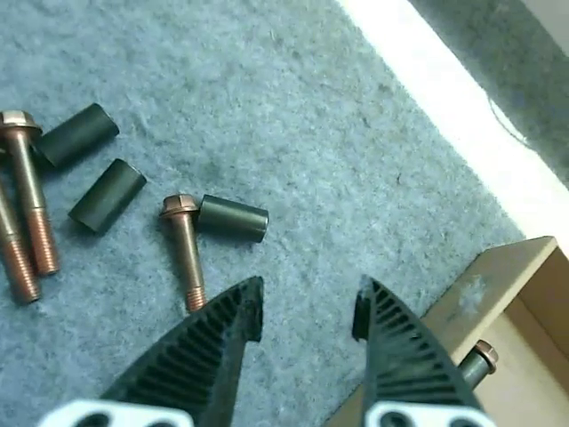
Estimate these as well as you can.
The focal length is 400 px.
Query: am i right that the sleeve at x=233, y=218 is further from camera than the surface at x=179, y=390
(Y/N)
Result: Y
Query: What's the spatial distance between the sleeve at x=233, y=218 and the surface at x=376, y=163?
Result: 0.103m
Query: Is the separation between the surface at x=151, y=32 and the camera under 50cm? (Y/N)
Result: Y
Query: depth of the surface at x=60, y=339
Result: Roughly 0.176m from the viewpoint.
